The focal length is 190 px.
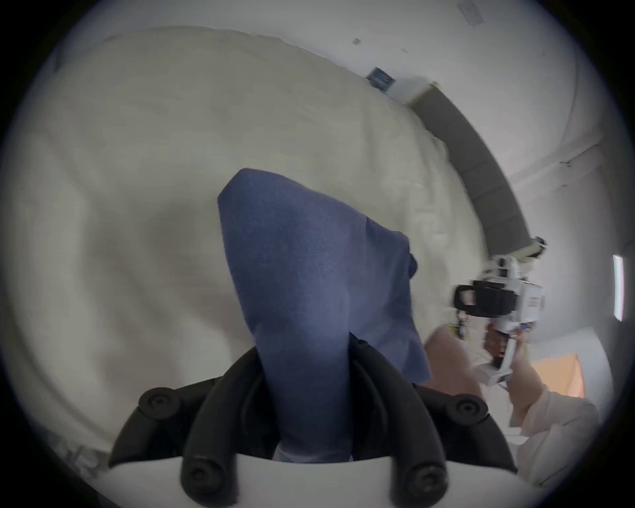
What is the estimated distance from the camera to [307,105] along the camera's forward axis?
28.1 centimetres

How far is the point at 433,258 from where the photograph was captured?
0.36 meters

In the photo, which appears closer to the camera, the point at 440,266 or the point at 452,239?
the point at 440,266

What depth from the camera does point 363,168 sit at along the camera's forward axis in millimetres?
303

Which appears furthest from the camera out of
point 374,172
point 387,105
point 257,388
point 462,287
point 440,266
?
point 387,105

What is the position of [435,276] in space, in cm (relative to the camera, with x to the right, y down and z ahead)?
(25.1, 4.6, 35.1)

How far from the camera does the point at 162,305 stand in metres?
0.11

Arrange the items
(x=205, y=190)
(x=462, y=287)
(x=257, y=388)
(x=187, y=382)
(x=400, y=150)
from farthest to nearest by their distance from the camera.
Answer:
(x=400, y=150) > (x=462, y=287) > (x=205, y=190) > (x=187, y=382) > (x=257, y=388)

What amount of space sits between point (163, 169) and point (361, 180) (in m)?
0.28

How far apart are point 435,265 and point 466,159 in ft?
2.85

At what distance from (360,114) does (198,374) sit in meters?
0.58

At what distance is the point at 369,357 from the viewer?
0.07 meters

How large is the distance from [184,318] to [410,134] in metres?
0.87

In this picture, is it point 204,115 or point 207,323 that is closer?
point 207,323

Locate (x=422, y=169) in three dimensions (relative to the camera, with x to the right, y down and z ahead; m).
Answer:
(0.341, -0.277, 0.508)

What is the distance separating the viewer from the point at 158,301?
10.9 cm

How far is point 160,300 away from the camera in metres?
0.11

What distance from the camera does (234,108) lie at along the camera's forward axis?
0.629ft

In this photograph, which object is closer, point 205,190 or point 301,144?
point 205,190

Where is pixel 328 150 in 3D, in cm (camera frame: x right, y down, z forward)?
(1.7, -16.3, 26.5)

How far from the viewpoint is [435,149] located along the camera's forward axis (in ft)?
2.36

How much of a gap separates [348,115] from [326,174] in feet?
0.79

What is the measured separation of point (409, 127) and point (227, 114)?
2.588ft
